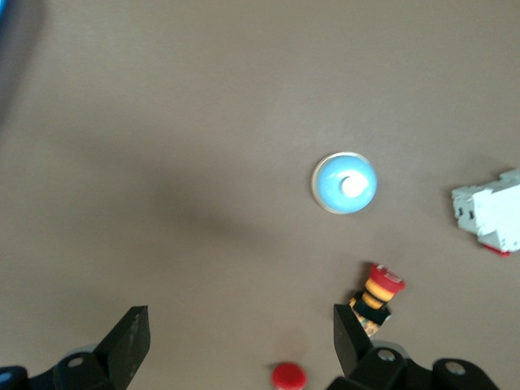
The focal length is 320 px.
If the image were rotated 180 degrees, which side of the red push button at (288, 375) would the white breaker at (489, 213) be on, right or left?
left
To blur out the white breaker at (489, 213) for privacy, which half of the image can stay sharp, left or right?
left
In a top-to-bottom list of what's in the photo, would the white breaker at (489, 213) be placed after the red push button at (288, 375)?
no
